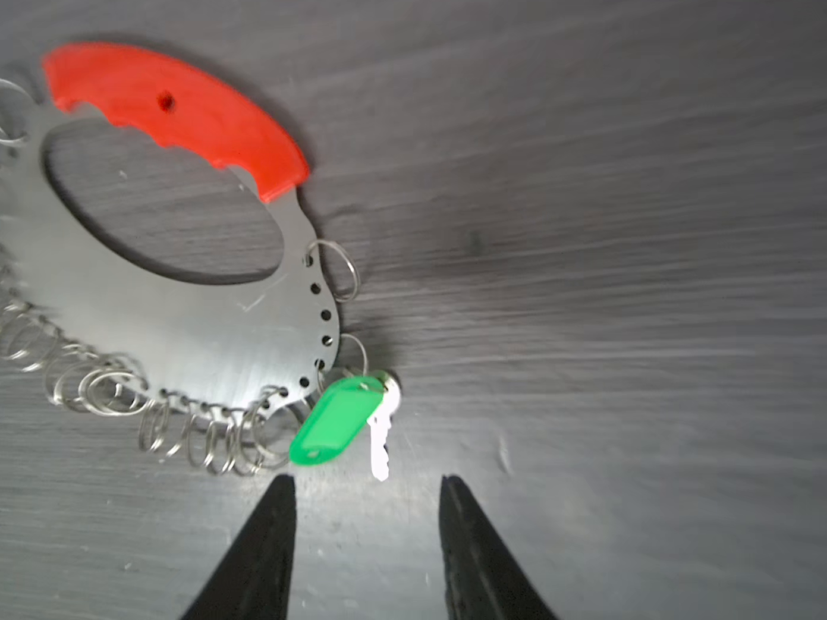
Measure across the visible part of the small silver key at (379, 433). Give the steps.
True span ≈ 3.9 cm
Edges: (373, 475), (389, 374)
Span in the image = √((389 - 373)² + (475 - 374)²) = 102 px
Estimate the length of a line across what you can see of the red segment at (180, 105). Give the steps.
True span ≈ 2.9 cm
Edges: (163, 146), (197, 69)
Span in the image = √((197 - 163)² + (146 - 69)²) = 84 px
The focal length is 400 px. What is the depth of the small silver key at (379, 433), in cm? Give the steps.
Distance from the camera = focal length × true span / span in the image = 400 × 3.9 / 102 = 15.3 cm
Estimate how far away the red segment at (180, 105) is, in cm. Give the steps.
Distance from the camera = focal length × true span / span in the image = 400 × 2.9 / 84 = 13.8 cm
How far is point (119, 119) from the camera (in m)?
0.15
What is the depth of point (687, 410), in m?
0.12
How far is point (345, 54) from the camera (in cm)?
13.5
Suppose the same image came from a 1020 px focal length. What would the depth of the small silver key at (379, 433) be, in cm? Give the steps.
Distance from the camera = focal length × true span / span in the image = 1020 × 3.9 / 102 = 39.0 cm
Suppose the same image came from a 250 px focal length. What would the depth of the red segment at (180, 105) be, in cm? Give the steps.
Distance from the camera = focal length × true span / span in the image = 250 × 2.9 / 84 = 8.6 cm
